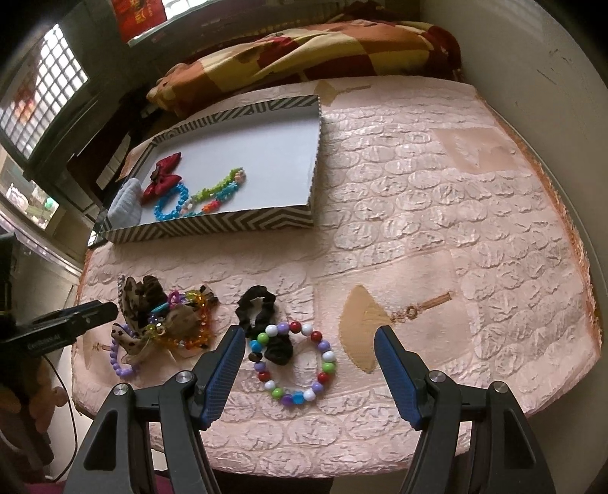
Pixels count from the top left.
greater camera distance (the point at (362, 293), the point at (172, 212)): the point at (172, 212)
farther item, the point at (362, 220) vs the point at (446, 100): the point at (446, 100)
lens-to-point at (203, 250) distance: 23.6 centimeters
